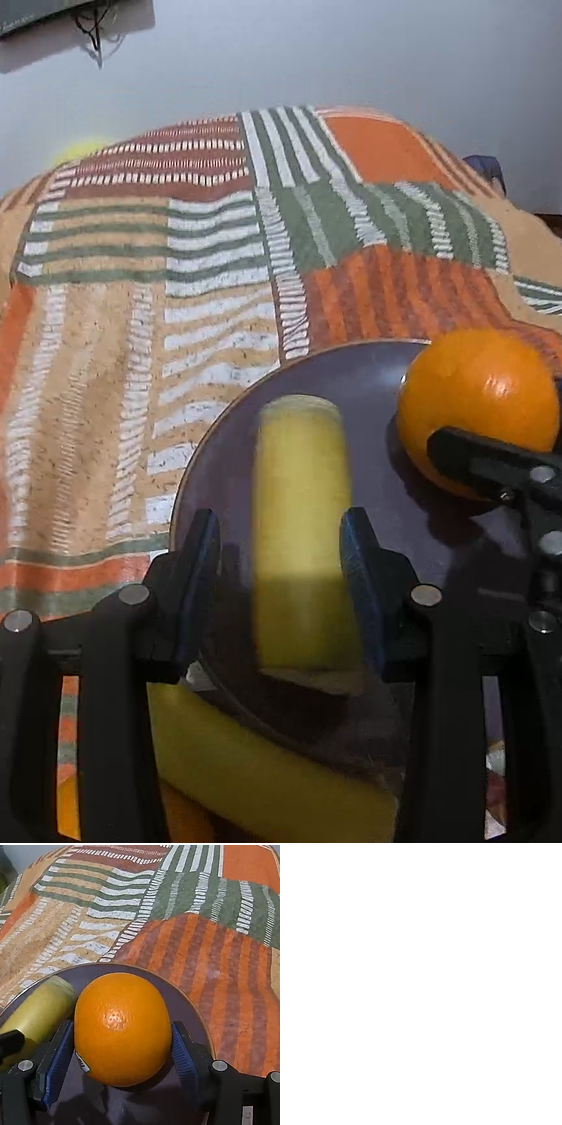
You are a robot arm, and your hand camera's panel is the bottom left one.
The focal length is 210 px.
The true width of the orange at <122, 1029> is 5 cm.
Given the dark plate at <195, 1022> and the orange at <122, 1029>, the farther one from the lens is the dark plate.
